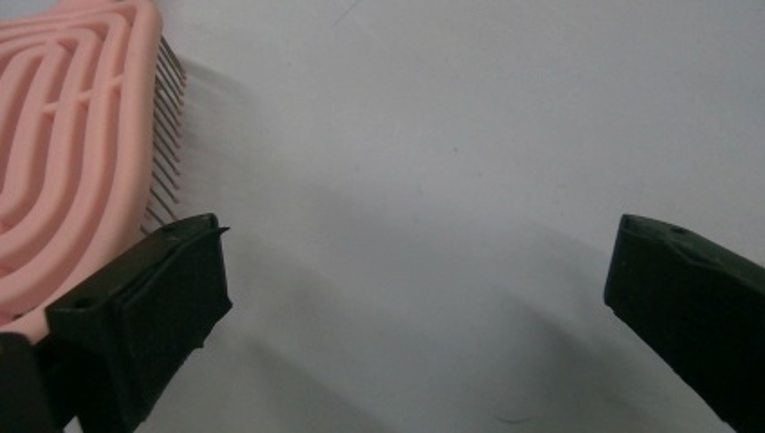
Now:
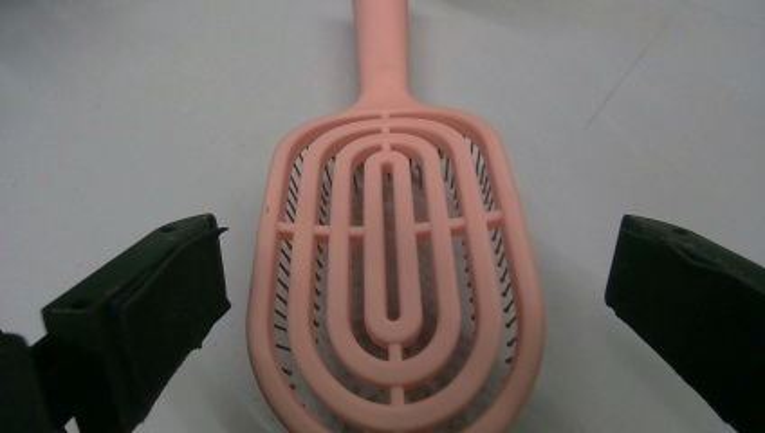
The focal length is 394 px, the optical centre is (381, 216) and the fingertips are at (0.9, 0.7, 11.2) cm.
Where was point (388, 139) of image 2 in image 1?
[54, 36]
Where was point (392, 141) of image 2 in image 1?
[58, 37]
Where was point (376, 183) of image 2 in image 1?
[15, 75]
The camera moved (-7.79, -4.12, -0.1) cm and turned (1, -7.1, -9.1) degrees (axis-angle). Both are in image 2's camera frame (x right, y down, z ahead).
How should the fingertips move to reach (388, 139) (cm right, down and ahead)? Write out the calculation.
Same point in image 1: (54, 36)
Lens distortion: small
Without the rotation = (54, 36) rotated by (-1, 7.1, 9.1) degrees = (159, 17)
Disparity in x = 159 − 388 = -229 px
Pixels from centre = 159 − 381 = -222 px
Depth = (focal length × move right − pixels from centre × move ahead) / disparity = (394 × (-7.79) − (-222) × (-0.1)) / (-229) = (-3069.26 − 22.2) / (-229) = -3091.46 / (-229) = 13.5 cm
Right of the camera = (x − centre x) × depth / focal length = (388 − 381) × 13.5 / 394 = 0.2 cm
Down from the camera = (y − centre y) × depth / focal length = (139 − 216) × 13.5 / 394 = -2.6 cm
From the fingertips = (right, down, depth) − fingertips = (0.2, -2.6, 13.5) − (0.9, 0.7, 11.2) = (-0.7, -3.3, 2.3) cm
Would the fingertips close on that exact spot? no
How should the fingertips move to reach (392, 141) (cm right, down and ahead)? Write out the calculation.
Same point in image 1: (58, 37)
Lens distortion: small
Without the rotation = (58, 37) rotated by (-1, 7.1, 9.1) degrees = (162, 19)
Disparity in x = 162 − 392 = -230 px
Pixels from centre = 162 − 381 = -219 px
Depth = (focal length × move right − pixels from centre × move ahead) / disparity = (394 × (-7.79) − (-219) × (-0.1)) / (-230) = (-3069.26 − 21.9) / (-230) = -3091.16 / (-230) = 13.4 cm
Right of the camera = (x − centre x) × depth / focal length = (392 − 381) × 13.4 / 394 = 0.4 cm
Down from the camera = (y − centre y) × depth / focal length = (141 − 216) × 13.4 / 394 = -2.6 cm
From the fingertips = (right, down, depth) − fingertips = (0.4, -2.6, 13.4) − (0.9, 0.7, 11.2) = (-0.5, -3.3, 2.2) cm
Would the fingertips close on that exact spot? no
